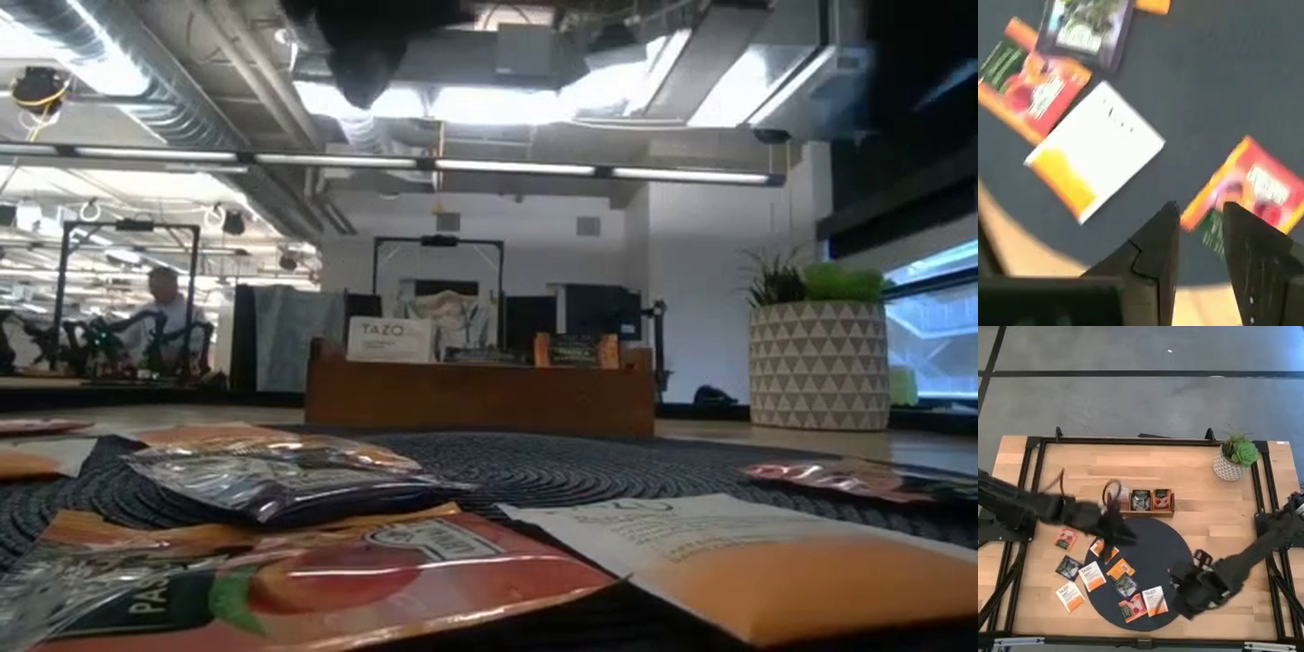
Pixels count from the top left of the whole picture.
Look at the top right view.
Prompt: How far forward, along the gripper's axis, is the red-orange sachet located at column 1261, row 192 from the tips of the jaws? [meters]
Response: 0.099 m

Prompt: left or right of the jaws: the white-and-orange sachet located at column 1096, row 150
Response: Left

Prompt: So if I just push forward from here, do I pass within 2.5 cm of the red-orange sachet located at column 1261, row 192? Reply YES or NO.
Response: NO

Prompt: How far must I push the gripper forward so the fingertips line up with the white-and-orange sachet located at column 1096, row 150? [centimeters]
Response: 11.4 cm

